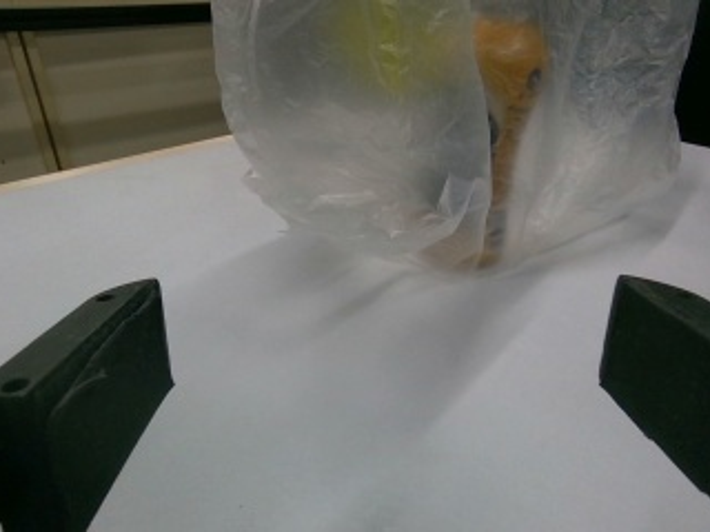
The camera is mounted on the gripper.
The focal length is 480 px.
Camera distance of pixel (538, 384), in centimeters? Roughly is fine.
23 centimeters.

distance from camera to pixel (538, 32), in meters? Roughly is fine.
0.25 meters.

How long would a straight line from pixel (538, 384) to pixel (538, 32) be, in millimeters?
178 millimeters.

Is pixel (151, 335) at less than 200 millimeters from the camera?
Yes.

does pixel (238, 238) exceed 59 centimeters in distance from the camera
No.

